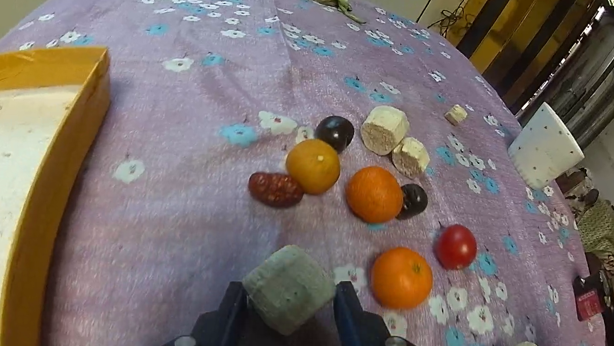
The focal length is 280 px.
Checking: how far is the small pale cube at (x=286, y=290) from my camera right now in cm? Round it. Reply in plain English. Answer: About 11cm.
Could you estimate how far the tomato at (x=456, y=246) is from the camera in cm? Round it. Reply in plain English. Answer: Estimated at 16cm.
Judging by the image, how wide do you think the small pale cube at (x=286, y=290) is in cm? Round it. Reply in plain English. Answer: Approximately 3cm.
